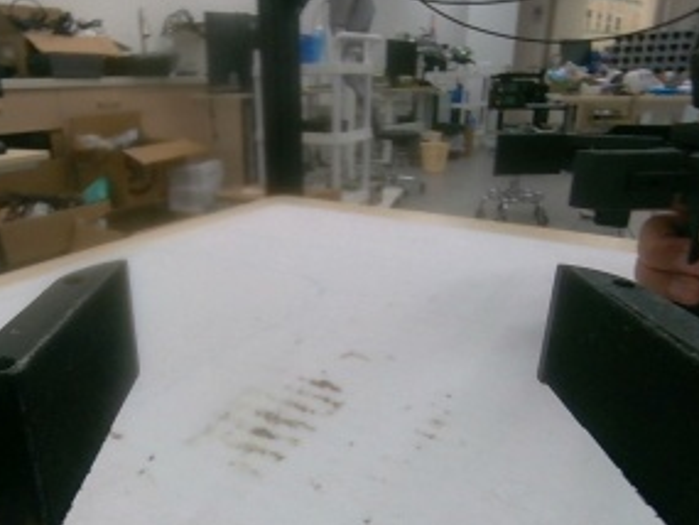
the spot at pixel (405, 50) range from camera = 15.5 ft
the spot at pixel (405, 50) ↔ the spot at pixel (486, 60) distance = 4.3 ft
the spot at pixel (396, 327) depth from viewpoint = 1.0 ft
